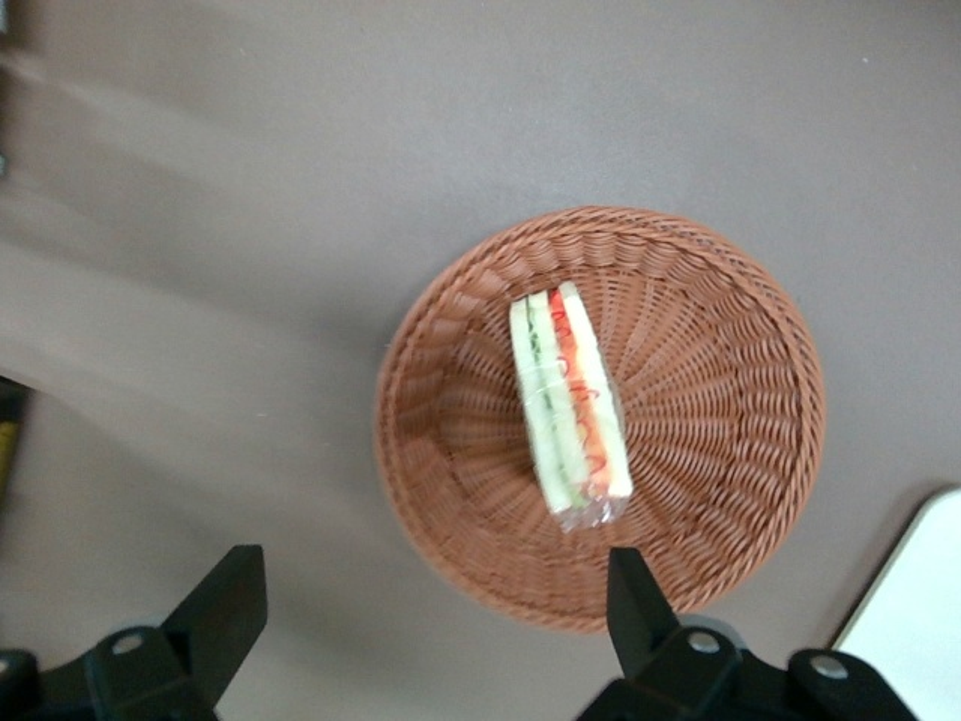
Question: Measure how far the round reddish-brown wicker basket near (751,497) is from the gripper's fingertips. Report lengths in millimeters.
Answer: approximately 318 mm

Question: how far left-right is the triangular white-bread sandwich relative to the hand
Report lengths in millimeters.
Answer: right: 62 mm

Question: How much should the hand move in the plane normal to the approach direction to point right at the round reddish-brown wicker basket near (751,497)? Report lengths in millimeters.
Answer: right: 201 mm; down: 79 mm

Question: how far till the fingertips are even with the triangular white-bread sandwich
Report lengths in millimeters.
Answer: approximately 177 mm

